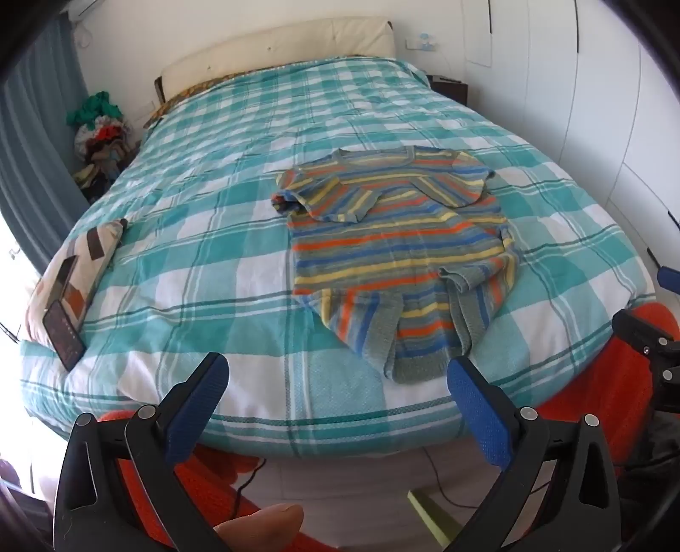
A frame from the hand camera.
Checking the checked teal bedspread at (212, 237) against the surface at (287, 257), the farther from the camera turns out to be the checked teal bedspread at (212, 237).
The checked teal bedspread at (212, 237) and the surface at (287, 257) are 7 inches apart.
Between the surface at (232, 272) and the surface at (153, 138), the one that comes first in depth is the surface at (232, 272).
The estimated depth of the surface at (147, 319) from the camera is 13 inches.
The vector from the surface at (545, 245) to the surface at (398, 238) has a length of 10 inches.
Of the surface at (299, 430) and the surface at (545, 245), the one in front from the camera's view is the surface at (299, 430).
